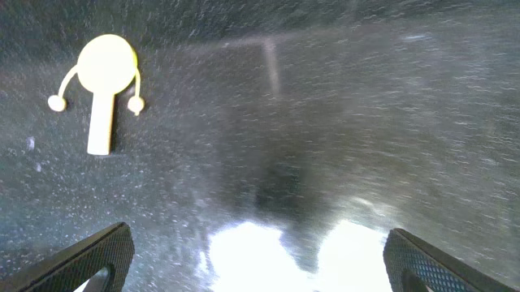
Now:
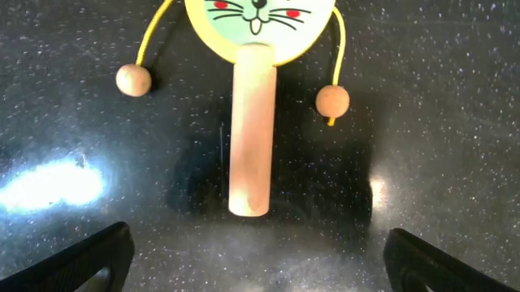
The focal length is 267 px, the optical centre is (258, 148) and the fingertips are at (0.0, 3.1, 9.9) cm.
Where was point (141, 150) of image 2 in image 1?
[59, 135]
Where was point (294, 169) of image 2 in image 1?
[127, 138]
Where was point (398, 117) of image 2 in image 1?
[168, 109]
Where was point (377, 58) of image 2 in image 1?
[158, 86]
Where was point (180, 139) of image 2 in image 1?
[77, 129]
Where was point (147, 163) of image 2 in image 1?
[61, 142]
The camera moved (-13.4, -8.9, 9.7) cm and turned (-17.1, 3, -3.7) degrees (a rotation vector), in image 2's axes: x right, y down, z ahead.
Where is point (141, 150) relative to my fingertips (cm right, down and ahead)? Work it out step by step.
Match in image 1: (59, 135)
Lens distortion: small
Without the rotation = (59, 135) rotated by (17.1, -3, 3.7) degrees = (25, 34)
Disparity in x = 25 - 141 = -116 px
Pixels from centre = 25 - 258 = -233 px
Depth = (focal length · move right - pixels from centre · move ahead) / disparity = (267 · (-13.4) - (-233) · 9.7) / (-116) = (-3577.8 - (-2260.1)) / (-116) = -1317.7 / (-116) = 11.4 cm
Right of the camera = (x - centre x) · depth / focal length = (141 - 258) · 11.4 / 267 = -5.0 cm
Down from the camera = (y - centre y) · depth / focal length = (150 - 148) · 11.4 / 267 = 0.1 cm
Offset = (right, down, depth) - fingertips = (-5.0, 0.1, 11.4) - (0.0, 3.1, 9.9) = (-5.0, -3.0, 1.5) cm
Is that point where the fingertips would close? no
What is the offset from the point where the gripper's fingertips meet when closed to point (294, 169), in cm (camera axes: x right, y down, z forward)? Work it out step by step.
Match in image 1: (127, 138)
Lens distortion: small
Without the rotation = (127, 138) rotated by (17.1, -3, 3.7) degrees = (104, 43)
Disparity in x = 104 - 294 = -190 px
Pixels from centre = 104 - 258 = -154 px
Depth = (focal length · move right - pixels from centre · move ahead) / disparity = (267 · (-13.4) - (-154) · 9.7) / (-190) = (-3577.8 - (-1493.8)) / (-190) = -2084 / (-190) = 11.0 cm
Right of the camera = (x - centre x) · depth / focal length = (294 - 258) · 11.0 / 267 = 1.5 cm
Down from the camera = (y - centre y) · depth / focal length = (169 - 148) · 11.0 / 267 = 0.9 cm
Offset = (right, down, depth) - fingertips = (1.5, 0.9, 11.0) - (0.0, 3.1, 9.9) = (1.5, -2.2, 1.1) cm
Is that point where the fingertips would close? no
